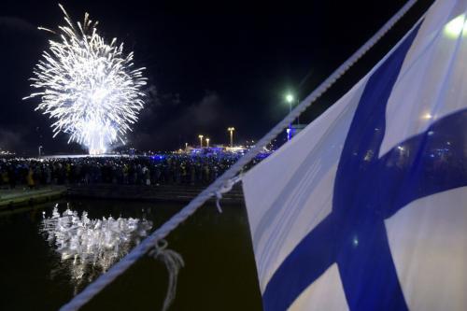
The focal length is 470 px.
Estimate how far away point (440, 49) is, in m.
0.90
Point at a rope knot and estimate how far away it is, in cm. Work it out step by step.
Pixel: (226, 190)
Edge pixels: (216, 205), (240, 173)
Apparent span = √((240 - 216)² + (205 - 173)²) = 40 px
Actual span ≈ 8.4 cm
Distance = focal length · actual span / apparent span = 470 · 8.4 / 40 = 98.7 cm
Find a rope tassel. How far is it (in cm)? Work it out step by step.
Pixel: (171, 266)
Edge pixels: (164, 240), (168, 308)
Apparent span = √((168 - 164)² + (308 - 240)²) = 68 px
Actual span ≈ 13.3 cm
Distance = focal length · actual span / apparent span = 470 · 13.3 / 68 = 91.9 cm
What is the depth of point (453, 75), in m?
0.88
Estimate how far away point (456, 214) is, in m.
0.84
